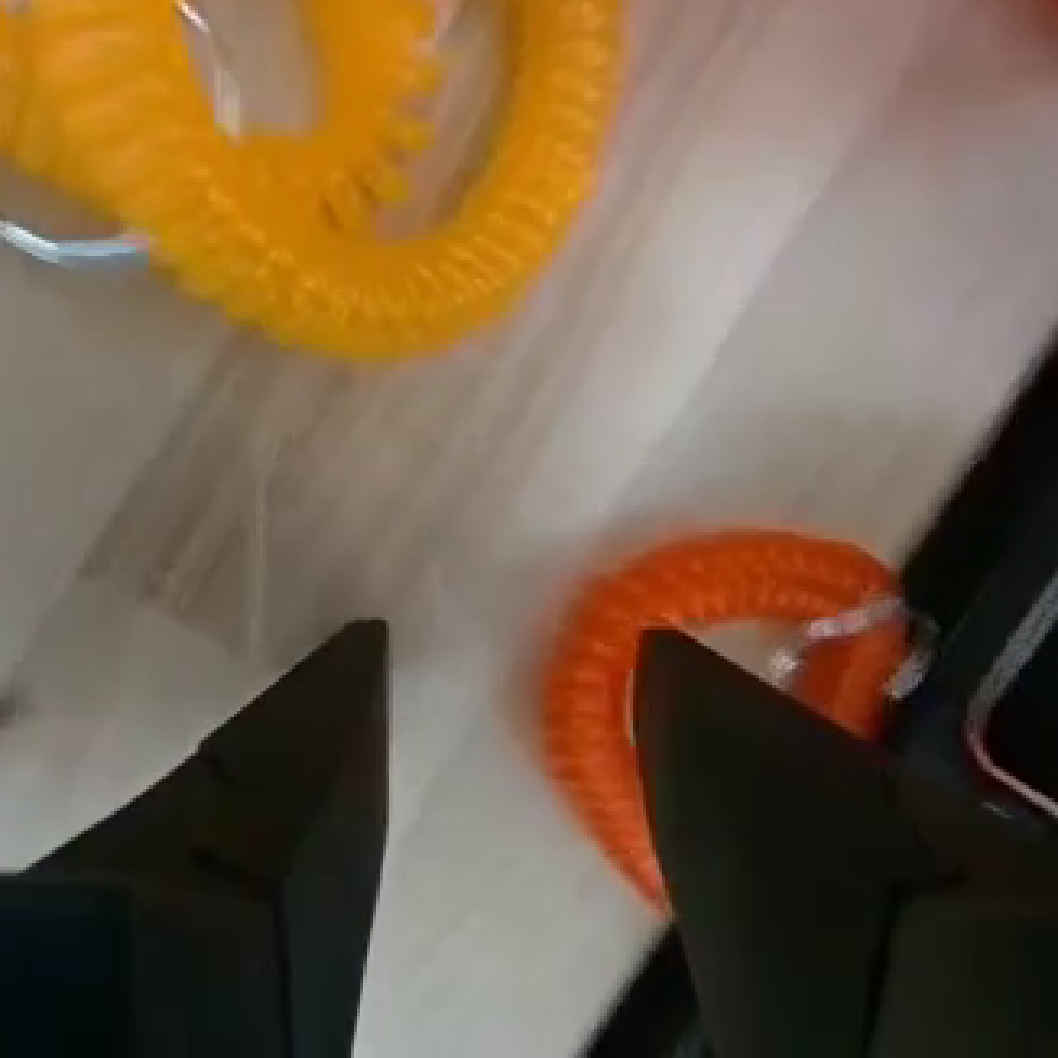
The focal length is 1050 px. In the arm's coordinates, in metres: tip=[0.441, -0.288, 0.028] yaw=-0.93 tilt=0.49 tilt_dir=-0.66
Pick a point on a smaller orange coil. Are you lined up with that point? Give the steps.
Smaller orange coil: at (602, 689)
Going straight down, the gripper lands at: (431, 621)
Error right in the picture ≈ 0.017 m
Error up in the picture ≈ -0.008 m
Picture right, in the arm's axes = (cos(yaw), sin(yaw)) = (cos(-0.93), sin(-0.93)) = (0.598, -0.802)
Picture up, in the arm's axes = (-sin(yaw), cos(yaw)) = (0.802, 0.598)
Move = error right × picture right + error up × picture up = 0.017 × (0.598, -0.802) + (-0.008) × (0.802, 0.598) = (0.004, -0.018) m
Goal = tip + move = (0.441, -0.288) + (0.004, -0.018) = (0.445, -0.306) m
Distance to move = √(0.004² + (-0.018)²) = 0.018 m
Lined up (within 0.02 m)? 0.018 < 0.02, so yes
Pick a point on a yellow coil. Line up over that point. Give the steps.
Yellow coil: at (300, 86)
Going straight down, the gripper lands at: (431, 621)
Error right in the picture ≈ -0.016 m
Error up in the picture ≈ 0.058 m
Picture right, in the arm's axes = (cos(yaw), sin(yaw)) = (cos(-0.93), sin(-0.93)) = (0.598, -0.802)
Picture up, in the arm's axes = (-sin(yaw), cos(yaw)) = (0.802, 0.598)
Move = error right × picture right + error up × picture up = -0.016 × (0.598, -0.802) + 0.058 × (0.802, 0.598) = (0.037, 0.048) m
Goal = tip + move = (0.441, -0.288) + (0.037, 0.048) = (0.478, -0.240) m
Distance to move = √(0.037² + 0.048²) = 0.061 m
Lined up before moving (within 0.02 m)? 0.061 ≥ 0.02, so no
